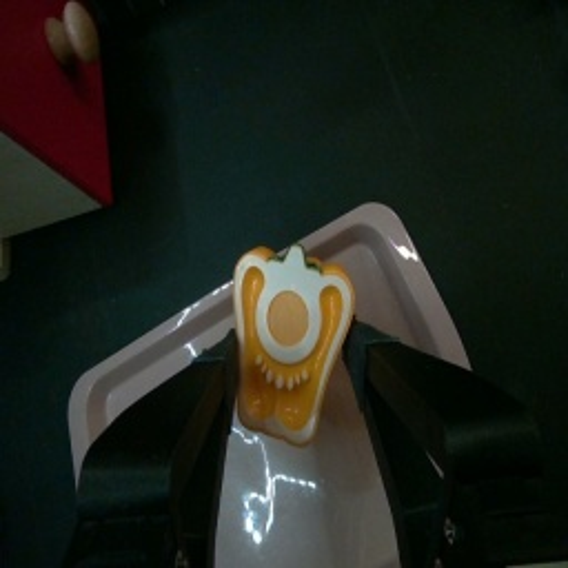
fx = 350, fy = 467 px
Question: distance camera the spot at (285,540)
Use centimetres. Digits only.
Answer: 16.8

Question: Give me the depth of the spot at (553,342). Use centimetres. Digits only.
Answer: 16.4

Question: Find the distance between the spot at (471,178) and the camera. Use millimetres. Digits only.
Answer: 178

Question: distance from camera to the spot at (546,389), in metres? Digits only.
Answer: 0.162

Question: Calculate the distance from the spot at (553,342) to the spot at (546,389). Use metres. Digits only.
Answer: 0.017

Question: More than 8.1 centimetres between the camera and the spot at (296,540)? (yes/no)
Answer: Yes

